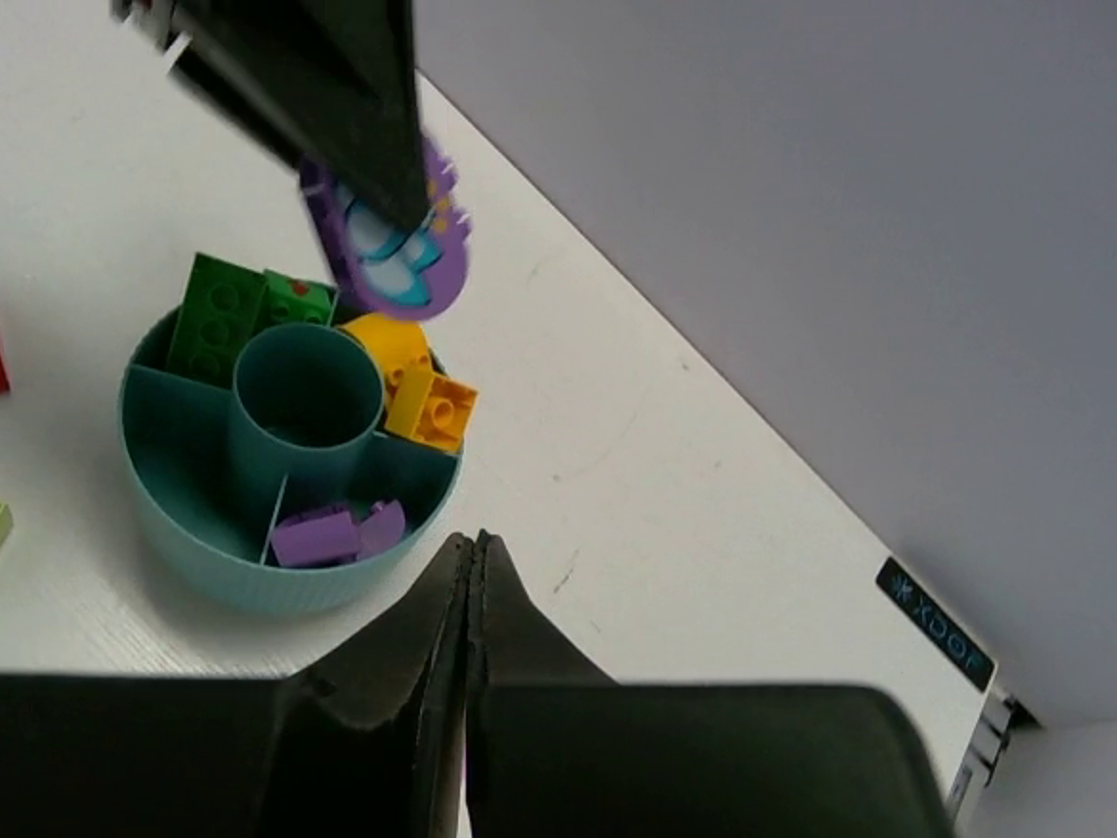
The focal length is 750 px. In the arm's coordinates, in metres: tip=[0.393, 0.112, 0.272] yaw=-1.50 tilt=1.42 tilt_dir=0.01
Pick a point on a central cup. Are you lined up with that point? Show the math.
Central cup: at (308, 386)
Spot straight below the gripper: (302, 751)
Gap right in the image ≈ -0.030 m
Gap up in the image ≈ 0.147 m
Image right, in the arm's axes = (cos(yaw), sin(yaw)) = (cos(-1.50), sin(-1.50)) = (0.071, -0.997)
Image up, in the arm's axes = (-sin(yaw), cos(yaw)) = (0.997, 0.071)
Move = gap right × image right + gap up × image up = -0.030 × (0.071, -0.997) + 0.147 × (0.997, 0.071) = (0.144, 0.040) m
New position = tip + move = (0.393, 0.112) + (0.144, 0.040) = (0.537, 0.152) m
Length of the move = √(0.144² + 0.040²) = 0.149 m
Lined up (within 0.02 m)? 0.149 ≥ 0.02, so no
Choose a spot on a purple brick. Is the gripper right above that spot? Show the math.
Purple brick: at (325, 539)
Spot straight below the gripper: (302, 751)
Gap right in the image ≈ -0.015 m, after correcting for the viewing angle (in raw pixels, the point is right of the landing spot)
Gap up in the image ≈ 0.062 m
Image right, in the arm's axes = (cos(yaw), sin(yaw)) = (cos(-1.50), sin(-1.50)) = (0.071, -0.997)
Image up, in the arm's axes = (-sin(yaw), cos(yaw)) = (0.997, 0.071)
Move = gap right × image right + gap up × image up = -0.015 × (0.071, -0.997) + 0.062 × (0.997, 0.071) = (0.061, 0.019) m
New position = tip + move = (0.393, 0.112) + (0.061, 0.019) = (0.454, 0.131) m
Length of the move = √(0.061² + 0.019²) = 0.064 m
Lined up (within 0.02 m)? 0.064 ≥ 0.02, so no
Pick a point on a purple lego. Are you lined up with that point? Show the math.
Purple lego: at (384, 525)
Spot straight below the gripper: (302, 751)
Gap right in the image ≈ 0.012 m
Gap up in the image ≈ 0.082 m
Image right, in the arm's axes = (cos(yaw), sin(yaw)) = (cos(-1.50), sin(-1.50)) = (0.071, -0.997)
Image up, in the arm's axes = (-sin(yaw), cos(yaw)) = (0.997, 0.071)
Move = gap right × image right + gap up × image up = 0.012 × (0.071, -0.997) + 0.082 × (0.997, 0.071) = (0.083, -0.006) m
New position = tip + move = (0.393, 0.112) + (0.083, -0.006) = (0.476, 0.106) m
Length of the move = √(0.083² + (-0.006)²) = 0.083 m
Lined up (within 0.02 m)? 0.083 ≥ 0.02, so no
